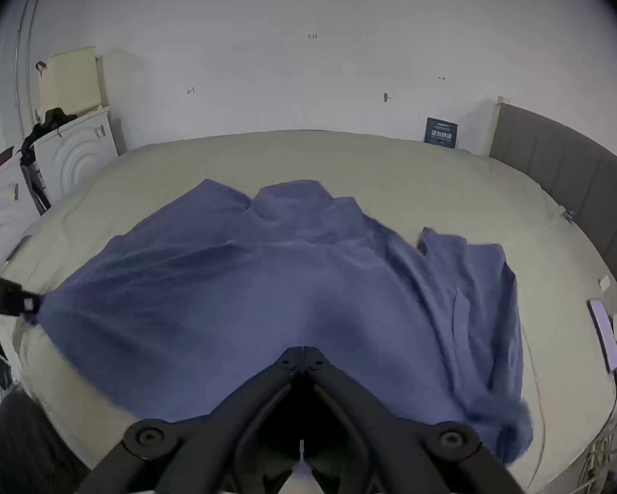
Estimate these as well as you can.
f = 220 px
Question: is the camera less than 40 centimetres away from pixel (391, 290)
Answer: yes

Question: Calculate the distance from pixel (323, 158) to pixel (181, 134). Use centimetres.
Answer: about 98.8 centimetres

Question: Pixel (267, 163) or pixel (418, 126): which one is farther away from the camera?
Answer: pixel (418, 126)

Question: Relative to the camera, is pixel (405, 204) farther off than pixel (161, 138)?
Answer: no

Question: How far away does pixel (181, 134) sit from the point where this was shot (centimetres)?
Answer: about 103.0 centimetres

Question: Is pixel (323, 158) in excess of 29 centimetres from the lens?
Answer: yes

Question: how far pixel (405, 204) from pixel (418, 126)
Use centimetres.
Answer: about 82.3 centimetres

